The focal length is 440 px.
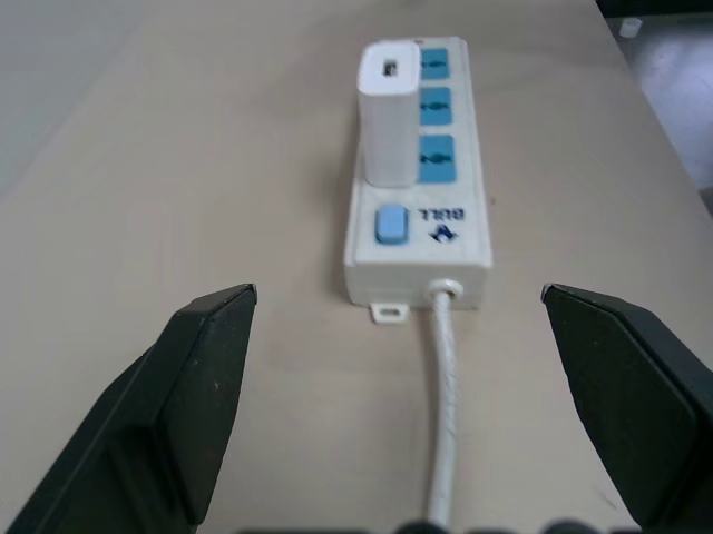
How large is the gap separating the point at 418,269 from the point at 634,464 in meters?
0.111

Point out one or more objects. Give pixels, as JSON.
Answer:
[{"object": "thin white cord", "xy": [445, 413]}]

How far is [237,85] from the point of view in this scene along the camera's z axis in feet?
1.043

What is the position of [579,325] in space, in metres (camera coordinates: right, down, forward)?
(0.045, 0.011, 0.087)

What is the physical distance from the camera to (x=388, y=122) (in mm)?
168

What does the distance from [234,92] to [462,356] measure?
244mm

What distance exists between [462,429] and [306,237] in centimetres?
12.1

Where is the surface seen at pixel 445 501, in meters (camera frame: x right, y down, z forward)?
(0.031, 0.081, 0.151)

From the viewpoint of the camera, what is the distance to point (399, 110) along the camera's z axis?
0.163m

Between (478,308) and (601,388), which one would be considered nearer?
(601,388)

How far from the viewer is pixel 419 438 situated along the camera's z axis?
17.0cm

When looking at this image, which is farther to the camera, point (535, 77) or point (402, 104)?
point (535, 77)

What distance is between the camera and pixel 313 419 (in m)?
0.177

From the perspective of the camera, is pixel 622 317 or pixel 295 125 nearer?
pixel 622 317

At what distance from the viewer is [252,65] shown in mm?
332

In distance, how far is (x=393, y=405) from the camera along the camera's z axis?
0.179 metres

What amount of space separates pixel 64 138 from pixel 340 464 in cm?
29.0

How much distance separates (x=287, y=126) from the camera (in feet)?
0.934
